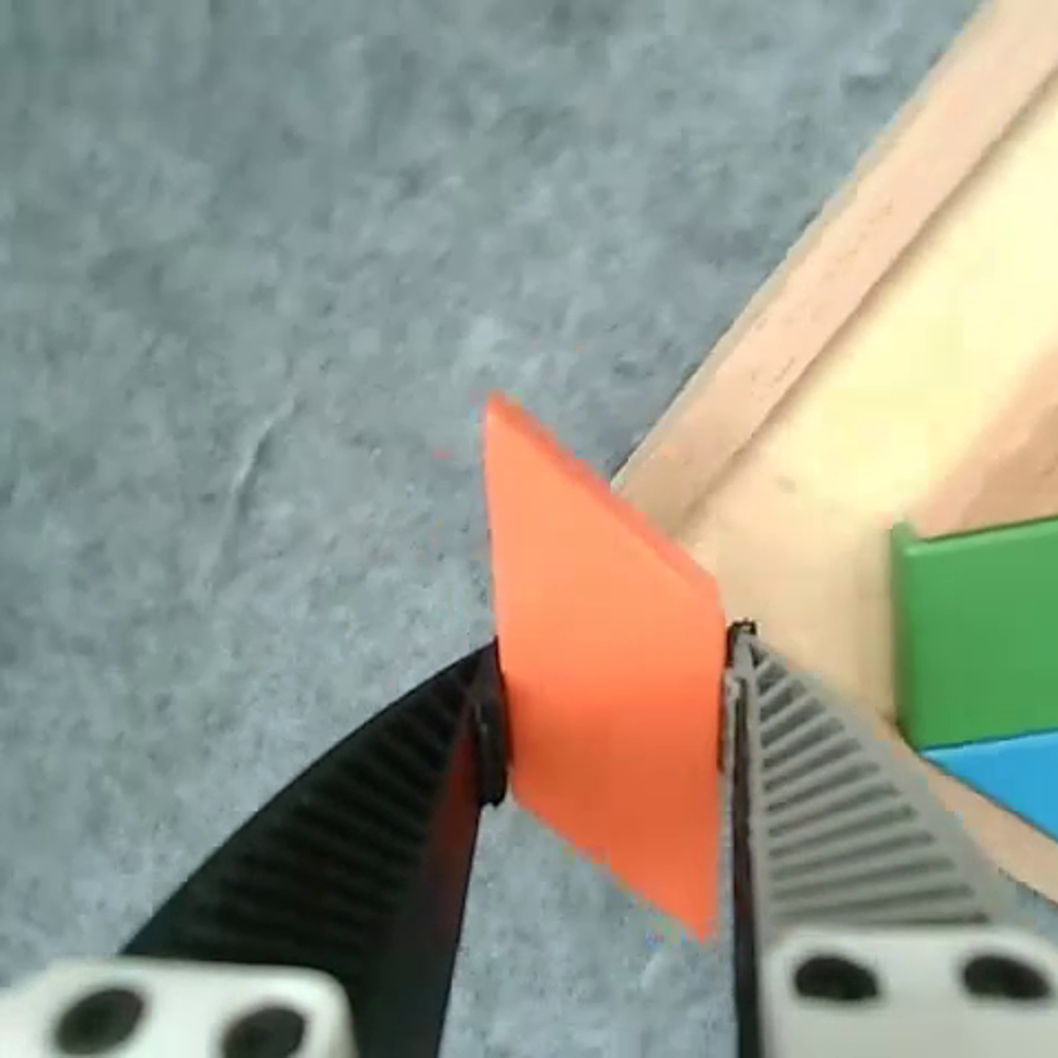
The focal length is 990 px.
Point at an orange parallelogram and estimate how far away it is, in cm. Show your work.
Pixel: (611, 629)
Opposite edges: (504, 673), (724, 657)
Size in pixels = sqrt((724 - 504)**2 + (673 - 657)**2) = 221 px
True size ~ 2.7 cm
Distance = focal length * true size / size in pixels = 990 * 2.7 / 221 = 12.1 cm
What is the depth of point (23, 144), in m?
0.128
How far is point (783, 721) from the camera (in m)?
0.105
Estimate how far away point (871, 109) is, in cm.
12.3
